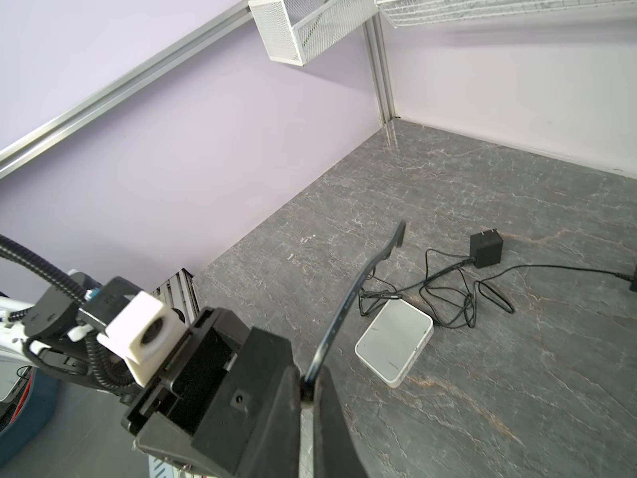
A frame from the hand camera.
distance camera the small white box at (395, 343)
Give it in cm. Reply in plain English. Relative to the camera, the small white box at (395, 343) sits at a depth of 38.7 cm.
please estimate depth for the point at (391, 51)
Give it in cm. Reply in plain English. The estimated depth of the point at (391, 51) from the camera is 69.0 cm.
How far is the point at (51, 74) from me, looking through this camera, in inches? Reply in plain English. In this image, the depth of the point at (51, 74) is roughly 16.2 in.
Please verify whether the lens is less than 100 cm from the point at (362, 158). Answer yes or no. Yes
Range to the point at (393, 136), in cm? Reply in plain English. From the lens, the point at (393, 136) is about 73.5 cm away.
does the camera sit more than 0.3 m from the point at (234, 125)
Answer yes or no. Yes
